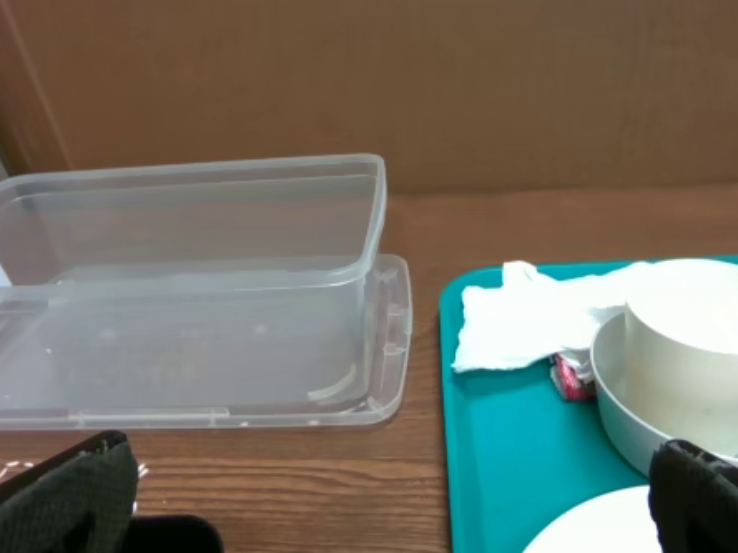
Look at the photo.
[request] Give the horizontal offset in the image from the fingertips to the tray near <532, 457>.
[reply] Right by 2.9 inches.
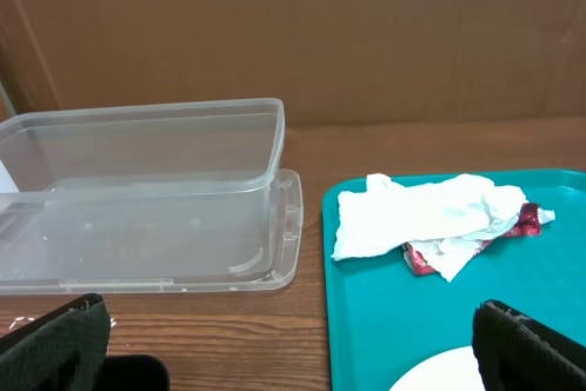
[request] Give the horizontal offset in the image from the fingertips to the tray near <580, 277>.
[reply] Right by 9.1 inches.
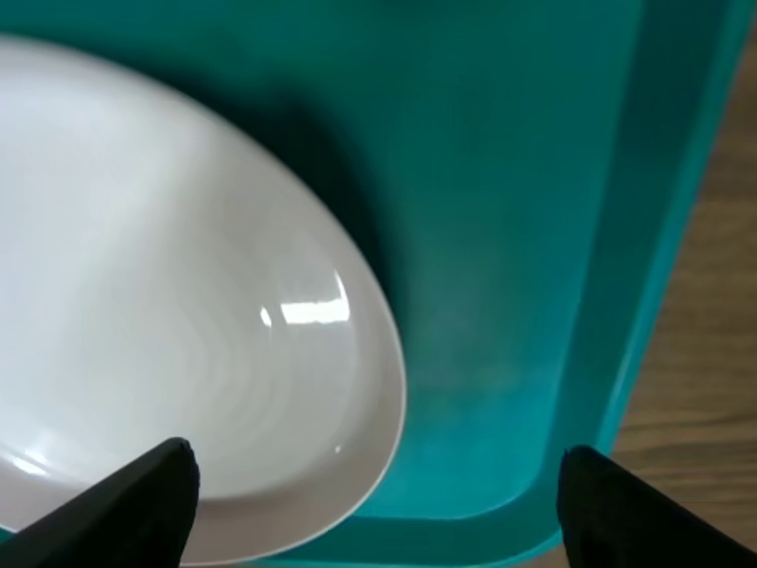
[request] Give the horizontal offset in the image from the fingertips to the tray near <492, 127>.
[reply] Right by 1.1 inches.
